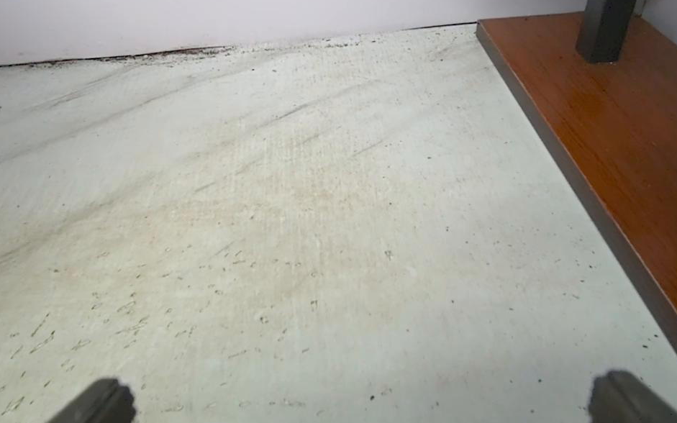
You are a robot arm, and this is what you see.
[request] If you stretched a string from pixel (228,220) straight to pixel (509,384), how long would it be (mm)? Just the number.
[reply] 172
[request] If you stretched a string from pixel (262,105) straight to pixel (345,53), how long would it be (mm)? Just the number.
[reply] 99
[request] If you stretched a string from pixel (107,267) straight to pixel (363,403), how long would it be (mm)? Just the number.
[reply] 157
[request] Quick one: pixel (107,267) nearer the lens than pixel (509,384)? True or false?
[reply] false
[request] Compare pixel (345,53) with pixel (363,403): which one is closer to the camera?
[reply] pixel (363,403)
